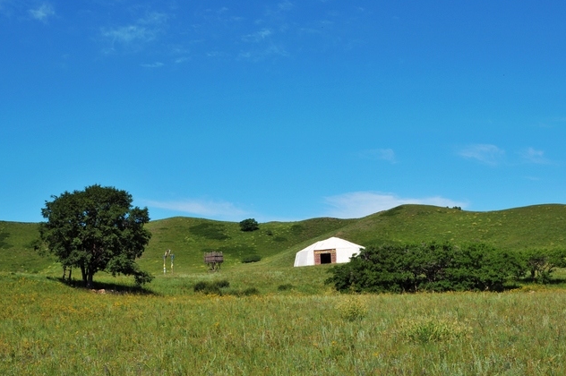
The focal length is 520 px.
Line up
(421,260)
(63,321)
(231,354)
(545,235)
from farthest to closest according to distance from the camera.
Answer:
(545,235) > (421,260) > (63,321) > (231,354)

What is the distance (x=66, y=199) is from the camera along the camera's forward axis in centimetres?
4169

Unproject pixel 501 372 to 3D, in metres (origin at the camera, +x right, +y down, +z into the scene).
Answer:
(3.19, 2.69, 7.33)

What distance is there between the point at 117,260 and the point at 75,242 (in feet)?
11.2

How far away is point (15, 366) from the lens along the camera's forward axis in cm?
960

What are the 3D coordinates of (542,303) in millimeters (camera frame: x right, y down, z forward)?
(8498, 3778, 16481)

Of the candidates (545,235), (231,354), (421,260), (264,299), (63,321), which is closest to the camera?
(231,354)

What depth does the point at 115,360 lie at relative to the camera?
382 inches

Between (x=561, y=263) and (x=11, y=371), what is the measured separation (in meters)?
45.4

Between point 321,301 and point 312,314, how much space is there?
4.97 m

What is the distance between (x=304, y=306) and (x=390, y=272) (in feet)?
67.2

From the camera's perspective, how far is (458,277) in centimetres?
3632

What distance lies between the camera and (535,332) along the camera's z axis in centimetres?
1031

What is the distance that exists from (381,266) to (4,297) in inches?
939

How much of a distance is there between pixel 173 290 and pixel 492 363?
42.1 meters

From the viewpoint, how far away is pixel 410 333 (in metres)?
10.3

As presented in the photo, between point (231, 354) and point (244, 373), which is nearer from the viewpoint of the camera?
point (244, 373)

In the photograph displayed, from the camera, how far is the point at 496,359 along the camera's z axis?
26.3 ft

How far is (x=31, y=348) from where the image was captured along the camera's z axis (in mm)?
11538

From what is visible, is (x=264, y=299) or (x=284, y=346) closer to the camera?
(x=284, y=346)

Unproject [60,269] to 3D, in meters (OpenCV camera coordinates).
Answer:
(-31.56, 11.70, 75.24)

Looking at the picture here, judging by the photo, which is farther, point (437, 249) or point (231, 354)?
point (437, 249)

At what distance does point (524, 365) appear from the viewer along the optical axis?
24.8 feet
